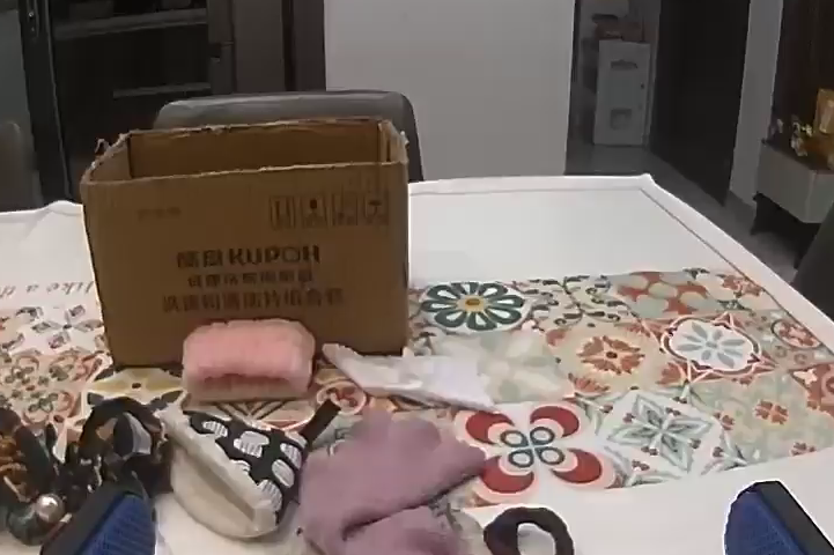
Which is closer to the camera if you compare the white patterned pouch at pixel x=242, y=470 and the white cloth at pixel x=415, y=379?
The white patterned pouch, by the look of it.

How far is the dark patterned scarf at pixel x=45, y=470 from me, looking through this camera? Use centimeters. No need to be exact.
Depth: 36 cm.

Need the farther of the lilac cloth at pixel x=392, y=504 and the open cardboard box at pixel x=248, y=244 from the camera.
The open cardboard box is the more distant one.

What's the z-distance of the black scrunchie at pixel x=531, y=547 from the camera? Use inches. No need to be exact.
15 in.

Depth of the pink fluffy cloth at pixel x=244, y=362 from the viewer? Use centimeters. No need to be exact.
Somewhere near 47 cm.

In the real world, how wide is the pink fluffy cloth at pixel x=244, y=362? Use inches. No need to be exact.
About 2 in, judging by the image.

